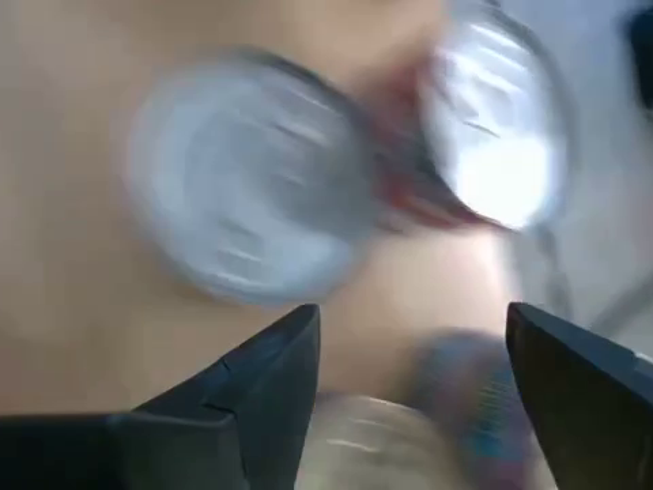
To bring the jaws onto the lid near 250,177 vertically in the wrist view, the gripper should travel 2.6 cm up.
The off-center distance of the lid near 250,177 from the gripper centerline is 5.3 cm left.
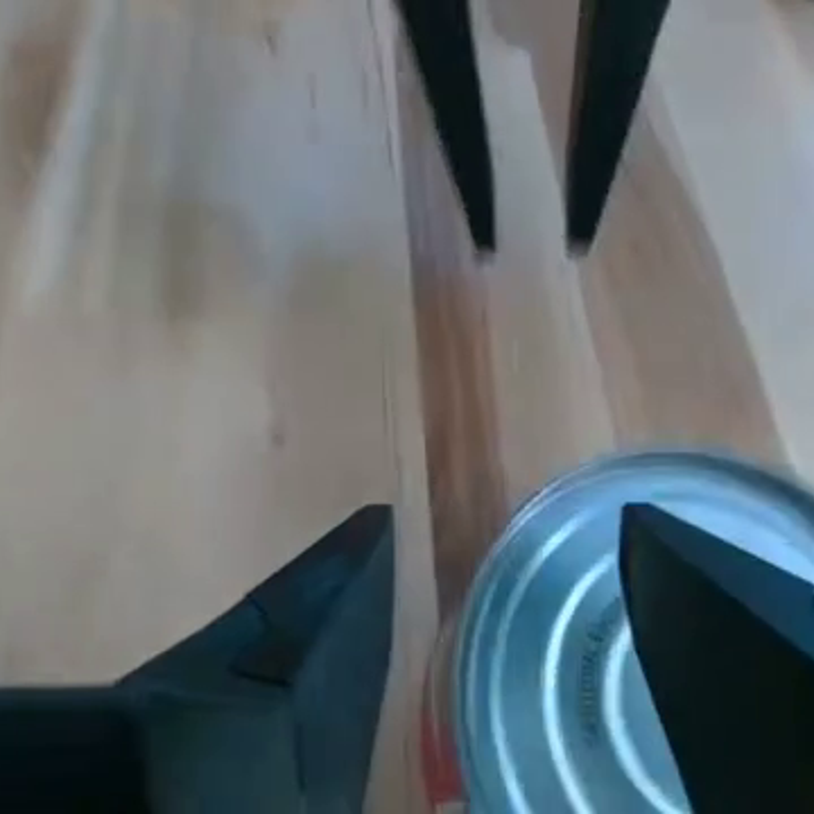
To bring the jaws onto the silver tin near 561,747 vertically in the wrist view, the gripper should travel 3.1 cm down.
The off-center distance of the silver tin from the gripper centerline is 0.6 cm right.
